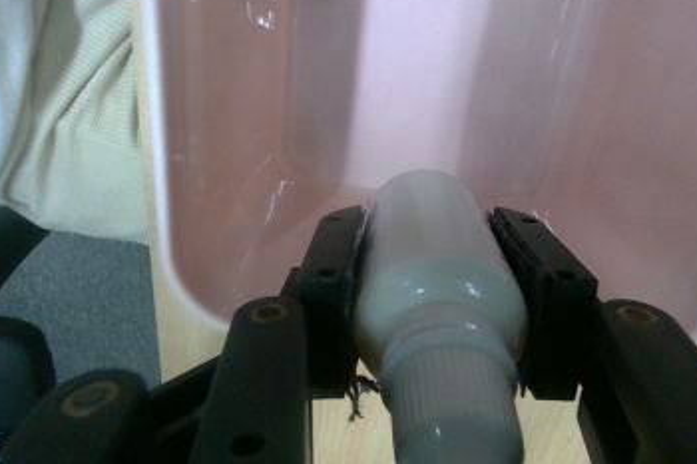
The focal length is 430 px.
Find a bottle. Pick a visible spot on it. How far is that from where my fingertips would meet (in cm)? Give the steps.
Where the fingertips would meet: at (417, 249), depth ≈ 11.2 cm
Bottle: at (441, 311), depth ≈ 6.9 cm
Ahead = object depth - fingertip depth = 6.9 - 11.2 = -4.3 cm
Right of the fingertips ≈ 0.0 cm
Down from the fingertips ≈ 0.7 cm
Distance = sqrt(ahead^2 + right^2 + down^2) = sqrt((-4.3)^2 + 0.0^2 + 0.7^2) = 4.4 cm
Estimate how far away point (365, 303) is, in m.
0.07
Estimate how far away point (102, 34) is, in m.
0.23
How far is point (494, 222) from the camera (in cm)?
10.0
